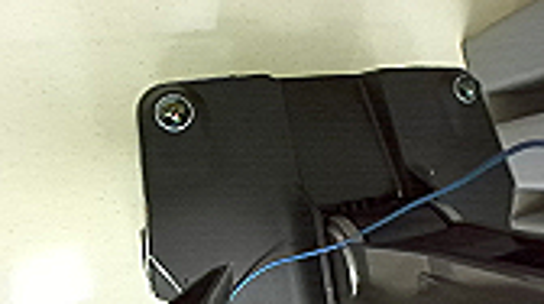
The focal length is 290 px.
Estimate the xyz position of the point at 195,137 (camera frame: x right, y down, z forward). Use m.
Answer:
(-0.112, -0.022, 0.432)

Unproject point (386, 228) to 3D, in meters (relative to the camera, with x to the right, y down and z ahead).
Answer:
(0.144, 0.095, 0.368)

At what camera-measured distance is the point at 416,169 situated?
50.0 cm

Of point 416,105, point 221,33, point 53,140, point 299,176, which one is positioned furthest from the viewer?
point 221,33

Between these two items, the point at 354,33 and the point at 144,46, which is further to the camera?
the point at 354,33

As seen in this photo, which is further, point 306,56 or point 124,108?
point 306,56

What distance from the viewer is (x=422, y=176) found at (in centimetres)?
50.0

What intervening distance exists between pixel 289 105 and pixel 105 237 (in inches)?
19.30

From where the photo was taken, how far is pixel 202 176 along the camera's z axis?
0.423m

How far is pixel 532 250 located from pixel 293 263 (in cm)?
25.5

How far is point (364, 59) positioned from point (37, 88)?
83.7 centimetres

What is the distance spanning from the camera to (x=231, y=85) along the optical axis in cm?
46.0

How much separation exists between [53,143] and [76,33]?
26.2 cm

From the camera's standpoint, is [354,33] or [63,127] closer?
[63,127]

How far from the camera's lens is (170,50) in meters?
0.727

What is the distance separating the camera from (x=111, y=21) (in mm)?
705

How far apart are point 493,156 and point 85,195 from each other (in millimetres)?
837

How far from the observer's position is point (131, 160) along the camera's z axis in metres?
0.671

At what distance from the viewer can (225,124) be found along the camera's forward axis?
445 mm

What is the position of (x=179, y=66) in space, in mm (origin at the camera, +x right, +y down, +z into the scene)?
(-228, -214, 727)

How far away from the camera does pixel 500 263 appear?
22.7 cm

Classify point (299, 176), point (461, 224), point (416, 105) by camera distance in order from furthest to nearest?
point (416, 105) → point (299, 176) → point (461, 224)
